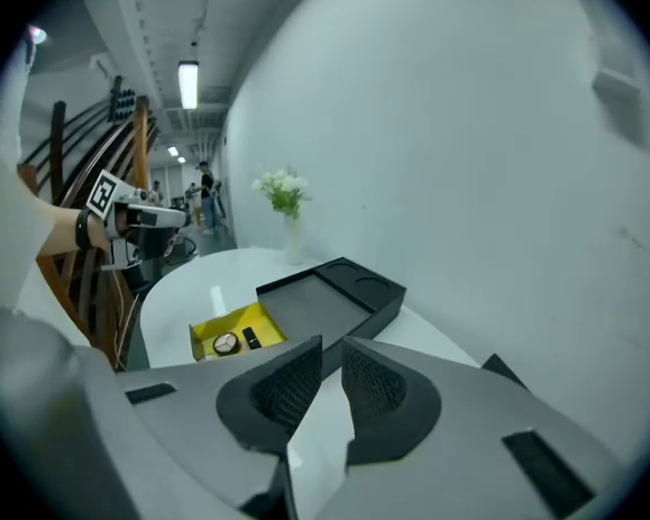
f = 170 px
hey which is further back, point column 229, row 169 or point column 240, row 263 point column 229, row 169
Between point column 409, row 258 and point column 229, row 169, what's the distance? about 255.2 centimetres
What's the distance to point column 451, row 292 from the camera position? about 31.8 centimetres
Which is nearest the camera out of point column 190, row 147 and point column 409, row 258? point column 409, row 258
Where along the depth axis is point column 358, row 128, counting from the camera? about 39.5 centimetres
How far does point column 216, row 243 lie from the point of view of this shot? about 288.8 centimetres
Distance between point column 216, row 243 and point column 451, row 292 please about 349.6 centimetres
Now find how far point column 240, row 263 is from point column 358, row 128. about 59.1 centimetres
